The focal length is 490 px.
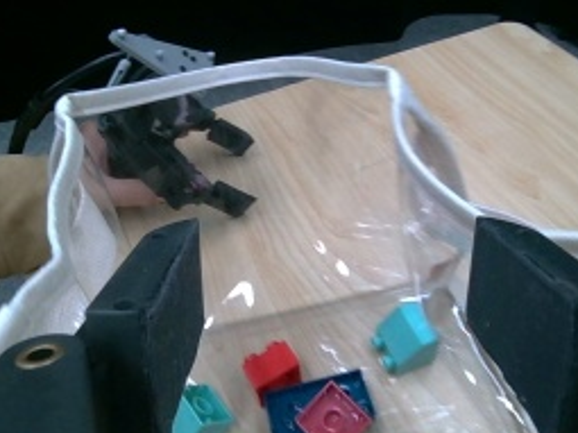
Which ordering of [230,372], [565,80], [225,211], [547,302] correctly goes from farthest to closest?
[565,80] > [225,211] > [230,372] > [547,302]

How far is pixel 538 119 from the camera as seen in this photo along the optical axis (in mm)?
480

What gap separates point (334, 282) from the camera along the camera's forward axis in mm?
374

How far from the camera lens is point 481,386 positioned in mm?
313

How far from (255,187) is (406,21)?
129.2cm

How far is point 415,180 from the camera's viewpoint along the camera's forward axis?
0.18 meters

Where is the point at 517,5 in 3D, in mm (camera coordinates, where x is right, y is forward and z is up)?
(692, 1475, 638)

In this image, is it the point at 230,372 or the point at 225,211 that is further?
the point at 225,211

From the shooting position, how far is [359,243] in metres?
0.40

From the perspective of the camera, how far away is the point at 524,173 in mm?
433

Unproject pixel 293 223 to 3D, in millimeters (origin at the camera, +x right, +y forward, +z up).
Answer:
(4, 415, -6)

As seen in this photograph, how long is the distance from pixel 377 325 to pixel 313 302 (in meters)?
0.05

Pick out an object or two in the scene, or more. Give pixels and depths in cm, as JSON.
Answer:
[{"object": "blue plate", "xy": [282, 411], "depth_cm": 30.1}, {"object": "teal brick", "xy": [404, 338], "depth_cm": 31.0}, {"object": "red brick", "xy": [270, 368], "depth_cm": 30.1}]

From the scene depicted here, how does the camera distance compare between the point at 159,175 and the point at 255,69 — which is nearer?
the point at 255,69

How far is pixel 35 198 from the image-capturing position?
1.237ft

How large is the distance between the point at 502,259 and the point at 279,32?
1428 mm

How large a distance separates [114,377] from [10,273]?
0.38 m

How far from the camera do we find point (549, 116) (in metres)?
0.48
